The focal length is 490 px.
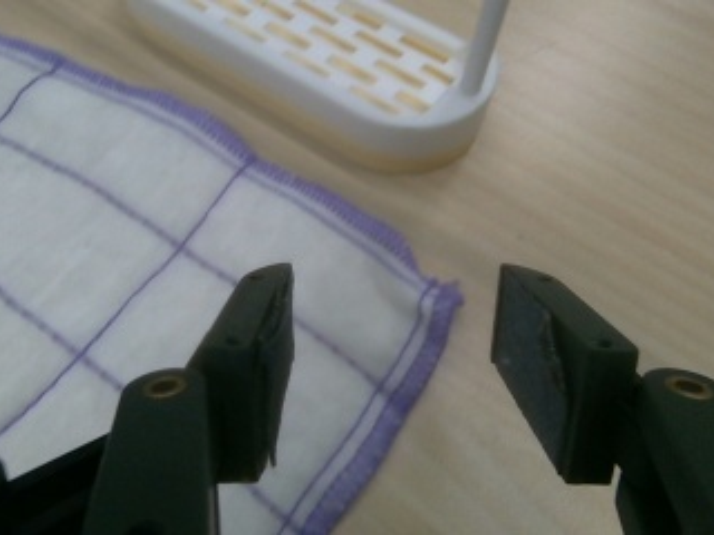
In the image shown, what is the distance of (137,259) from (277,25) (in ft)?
0.362

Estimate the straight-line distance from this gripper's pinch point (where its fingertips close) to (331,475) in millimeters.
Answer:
59

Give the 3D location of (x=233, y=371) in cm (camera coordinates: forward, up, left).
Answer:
(6.8, -1.5, 1.7)

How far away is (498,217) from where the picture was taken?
17.6 cm

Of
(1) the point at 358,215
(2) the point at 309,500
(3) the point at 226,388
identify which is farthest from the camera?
(1) the point at 358,215

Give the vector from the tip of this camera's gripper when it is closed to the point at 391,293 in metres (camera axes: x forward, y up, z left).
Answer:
(0.049, -0.002, -0.004)

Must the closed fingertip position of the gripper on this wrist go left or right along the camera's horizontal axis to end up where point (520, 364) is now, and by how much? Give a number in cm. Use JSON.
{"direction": "right", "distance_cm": 2.3}

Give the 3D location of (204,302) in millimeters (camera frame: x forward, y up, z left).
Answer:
(157, -11, 50)

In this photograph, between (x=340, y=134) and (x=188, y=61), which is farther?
(x=188, y=61)

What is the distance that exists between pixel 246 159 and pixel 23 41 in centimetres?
11.8

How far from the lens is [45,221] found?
0.167 m

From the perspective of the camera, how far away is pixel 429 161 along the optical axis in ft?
0.578

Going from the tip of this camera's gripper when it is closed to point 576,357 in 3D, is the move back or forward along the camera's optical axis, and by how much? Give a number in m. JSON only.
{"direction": "back", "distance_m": 0.041}

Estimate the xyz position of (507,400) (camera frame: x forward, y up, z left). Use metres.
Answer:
(0.148, -0.040, -0.046)

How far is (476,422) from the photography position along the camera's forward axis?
0.475ft

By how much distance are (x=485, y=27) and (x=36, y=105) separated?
0.562 ft

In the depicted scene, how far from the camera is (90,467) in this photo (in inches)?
2.36

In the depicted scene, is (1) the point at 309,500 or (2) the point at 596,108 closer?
(1) the point at 309,500

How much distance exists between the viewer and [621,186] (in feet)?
0.606

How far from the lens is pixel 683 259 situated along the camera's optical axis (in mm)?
172

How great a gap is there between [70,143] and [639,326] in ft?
0.701

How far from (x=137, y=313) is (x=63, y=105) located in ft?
0.320

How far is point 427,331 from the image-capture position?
0.156 metres

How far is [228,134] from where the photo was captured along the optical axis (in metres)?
0.186

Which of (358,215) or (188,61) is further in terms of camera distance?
(188,61)

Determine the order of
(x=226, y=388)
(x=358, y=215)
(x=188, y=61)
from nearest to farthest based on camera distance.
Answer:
(x=226, y=388) → (x=358, y=215) → (x=188, y=61)
